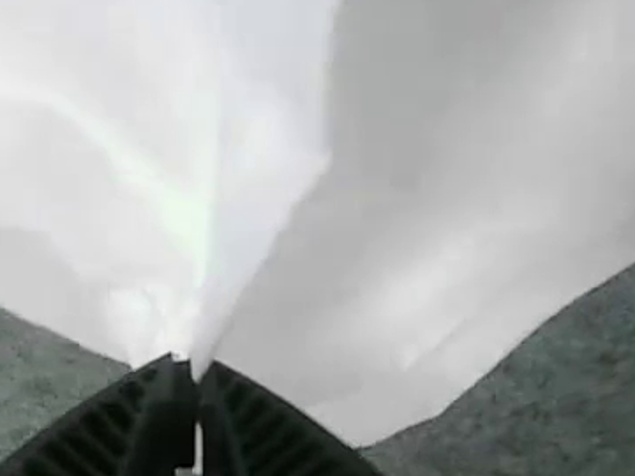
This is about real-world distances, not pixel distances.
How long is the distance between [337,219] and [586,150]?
1.98 inches

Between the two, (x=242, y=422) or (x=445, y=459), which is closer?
(x=242, y=422)

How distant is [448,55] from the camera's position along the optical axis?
0.16 meters

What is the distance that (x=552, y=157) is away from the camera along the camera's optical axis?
16.5cm

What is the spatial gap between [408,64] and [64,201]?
3.10 inches

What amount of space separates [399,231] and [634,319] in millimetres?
58

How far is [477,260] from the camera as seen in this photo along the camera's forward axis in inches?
6.94

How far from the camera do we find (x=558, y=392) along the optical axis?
0.20 metres

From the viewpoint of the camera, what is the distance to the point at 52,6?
6.01 inches

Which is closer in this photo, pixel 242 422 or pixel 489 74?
pixel 242 422

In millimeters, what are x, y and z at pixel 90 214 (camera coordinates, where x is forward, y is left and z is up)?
(175, 50, 5)

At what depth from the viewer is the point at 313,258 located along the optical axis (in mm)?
177

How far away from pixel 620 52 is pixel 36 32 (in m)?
0.11

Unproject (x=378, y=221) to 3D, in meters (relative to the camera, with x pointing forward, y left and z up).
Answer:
(0.173, -0.013, 0.003)

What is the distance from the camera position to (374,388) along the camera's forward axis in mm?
195

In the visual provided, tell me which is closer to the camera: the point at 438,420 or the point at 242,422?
the point at 242,422

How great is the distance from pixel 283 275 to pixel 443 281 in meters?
0.04

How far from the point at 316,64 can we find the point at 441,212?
0.133 feet

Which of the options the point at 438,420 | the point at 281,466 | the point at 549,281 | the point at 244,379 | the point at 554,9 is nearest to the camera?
the point at 281,466

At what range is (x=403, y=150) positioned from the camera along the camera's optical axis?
0.544 ft

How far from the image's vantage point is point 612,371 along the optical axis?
0.19 meters

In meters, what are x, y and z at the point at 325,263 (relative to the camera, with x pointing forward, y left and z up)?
(0.178, -0.002, -0.006)

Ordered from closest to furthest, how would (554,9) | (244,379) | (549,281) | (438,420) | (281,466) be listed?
(281,466) → (244,379) → (554,9) → (549,281) → (438,420)
